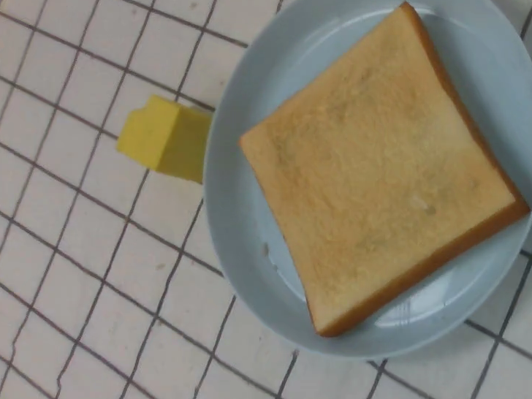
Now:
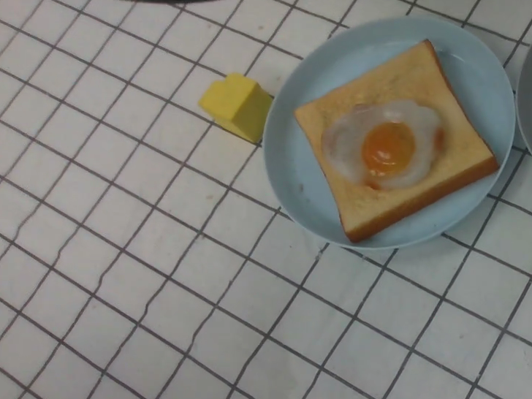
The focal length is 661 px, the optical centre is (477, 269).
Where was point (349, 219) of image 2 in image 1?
[320, 311]
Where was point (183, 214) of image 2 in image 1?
[135, 290]
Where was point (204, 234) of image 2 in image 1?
[161, 318]
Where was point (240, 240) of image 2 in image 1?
[201, 327]
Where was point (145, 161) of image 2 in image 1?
[84, 216]
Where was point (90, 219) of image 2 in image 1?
[39, 300]
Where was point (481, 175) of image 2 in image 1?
[504, 224]
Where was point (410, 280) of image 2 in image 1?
[417, 390]
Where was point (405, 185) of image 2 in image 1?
[392, 254]
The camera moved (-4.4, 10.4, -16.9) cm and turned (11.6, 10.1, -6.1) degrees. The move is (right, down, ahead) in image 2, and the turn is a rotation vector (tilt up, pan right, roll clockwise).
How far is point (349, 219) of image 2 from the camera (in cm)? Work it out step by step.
In image 1: (320, 311)
Lens distortion: small
Corrected for the turn = (320, 311) rotated by (-11.6, -10.1, 6.1) degrees = (171, 431)
Parallax in y = 431 − 219 = 212 px
Pixels from centre = 431 − 269 = 162 px
Depth = (focal length × move down − pixels from centre × move ahead) ÷ parallax = (661 × 10.4 − 162 × (-16.9)) ÷ 212 = (6874.4 − (-2737.8)) ÷ 212 = 9612.2 ÷ 212 = 45.3 cm
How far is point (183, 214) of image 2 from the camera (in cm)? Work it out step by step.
In image 1: (135, 290)
Lens distortion: small
Corrected for the turn = (135, 290) rotated by (-11.6, -10.1, 6.1) degrees = (-48, 388)
Parallax in x = -48 − 183 = -231 px
Pixels from centre = -48 − 477 = -525 px
Depth = (focal length × move right − pixels from centre × move ahead) ÷ parallax = (661 × (-4.4) − (-525) × (-16.9)) ÷ (-231) = (-2908.4 − 8872.5) ÷ (-231) = -11780.9 ÷ (-231) = 51.0 cm
